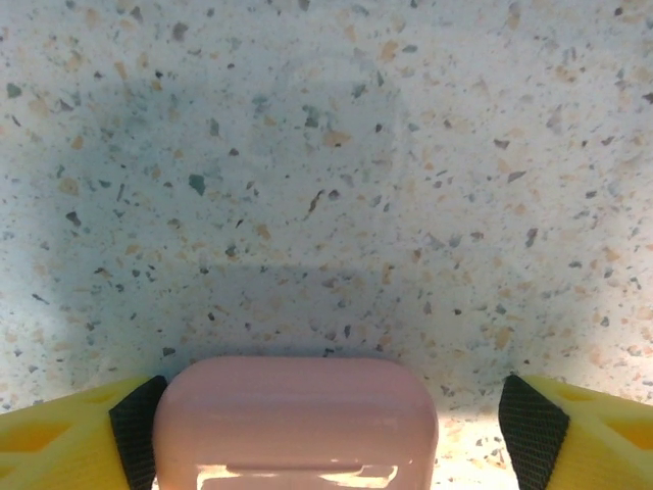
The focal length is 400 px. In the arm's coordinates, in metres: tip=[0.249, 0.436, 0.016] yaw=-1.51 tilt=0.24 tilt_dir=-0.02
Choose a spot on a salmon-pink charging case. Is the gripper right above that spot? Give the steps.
Salmon-pink charging case: pixel (243, 423)
Going straight down, the gripper lands at: (333, 397)
Offset right in the image ~ -0.017 m
Offset up in the image ~ 0.006 m, ignoring height (the point only appears below the landing spot because of the viewpoint)
Image right, in the arm's axes = (cos(yaw), sin(yaw)) = (cos(-1.51), sin(-1.51)) = (0.061, -0.998)
Image up, in the arm's axes = (-sin(yaw), cos(yaw)) = (0.998, 0.061)
Move = offset right * image right + offset up * image up = -0.017 * (0.061, -0.998) + 0.006 * (0.998, 0.061) = (0.005, 0.017) m
Target = tip + move = (0.249, 0.436) + (0.005, 0.017) = (0.254, 0.453) m
Distance to move = sqrt(0.005**2 + 0.017**2) = 0.018 m
Lined up (within 0.02 m)? 0.018 < 0.02, so yes
